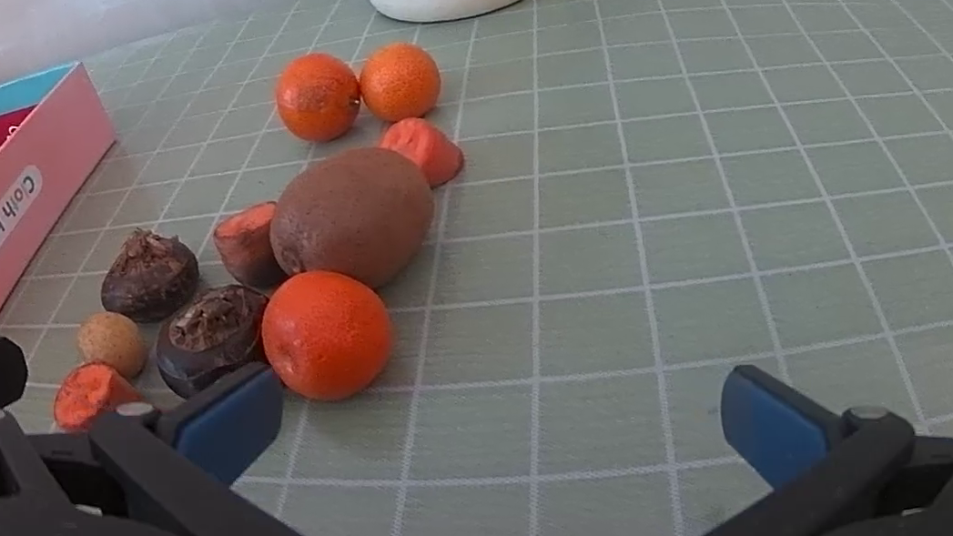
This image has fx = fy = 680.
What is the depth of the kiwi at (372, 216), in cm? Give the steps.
Real span ~ 5.3 cm
Endpoints: (276, 201), (429, 226)
Apparent span = sqrt((429 - 276)**2 + (226 - 201)**2) = 155 px
Depth = focal length * real span / apparent span = 680 * 5.3 / 155 = 23.3 cm
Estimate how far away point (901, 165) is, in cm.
23.9
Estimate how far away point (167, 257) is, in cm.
24.0
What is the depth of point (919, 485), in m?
0.07
